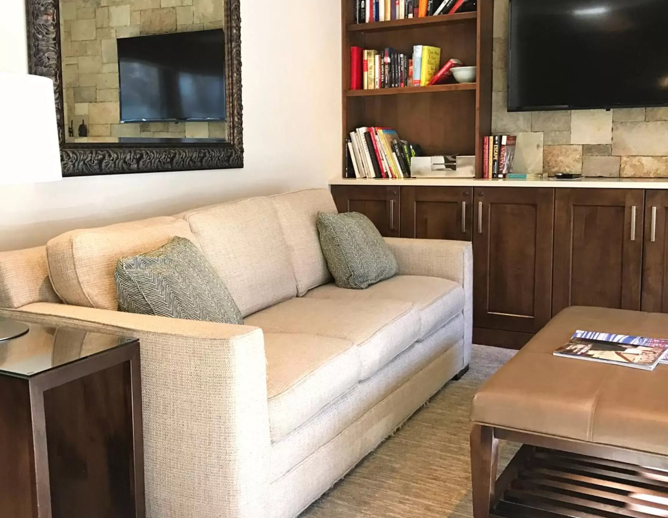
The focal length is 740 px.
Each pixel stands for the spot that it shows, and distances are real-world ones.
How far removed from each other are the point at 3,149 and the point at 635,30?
319cm

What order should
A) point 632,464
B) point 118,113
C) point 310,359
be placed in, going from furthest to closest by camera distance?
1. point 118,113
2. point 310,359
3. point 632,464

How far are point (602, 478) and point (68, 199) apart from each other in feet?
6.42

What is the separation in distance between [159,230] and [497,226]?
202 centimetres

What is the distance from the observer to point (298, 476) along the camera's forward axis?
2.00 meters

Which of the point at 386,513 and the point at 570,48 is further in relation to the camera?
the point at 570,48

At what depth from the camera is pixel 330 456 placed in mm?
2168

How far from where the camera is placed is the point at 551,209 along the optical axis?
12.1 feet

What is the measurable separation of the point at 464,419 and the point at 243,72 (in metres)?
1.83

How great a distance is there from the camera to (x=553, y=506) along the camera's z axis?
203cm

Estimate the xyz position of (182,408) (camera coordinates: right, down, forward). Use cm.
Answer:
(-37, 36, 179)

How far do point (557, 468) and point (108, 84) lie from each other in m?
2.01

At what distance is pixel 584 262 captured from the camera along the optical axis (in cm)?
368

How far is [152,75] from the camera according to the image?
2885 mm

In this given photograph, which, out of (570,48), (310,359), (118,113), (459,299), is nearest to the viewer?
(310,359)

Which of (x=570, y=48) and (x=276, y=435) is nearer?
(x=276, y=435)

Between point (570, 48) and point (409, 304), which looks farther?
point (570, 48)

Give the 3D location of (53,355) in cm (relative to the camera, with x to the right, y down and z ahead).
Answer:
(-62, 22, 163)

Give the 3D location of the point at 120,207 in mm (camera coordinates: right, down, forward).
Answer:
(-814, -195, 2794)

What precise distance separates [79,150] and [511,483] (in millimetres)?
1788

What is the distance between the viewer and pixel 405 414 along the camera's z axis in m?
2.75

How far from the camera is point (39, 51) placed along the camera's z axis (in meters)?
2.40

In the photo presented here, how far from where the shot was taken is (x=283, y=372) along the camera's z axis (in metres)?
2.01
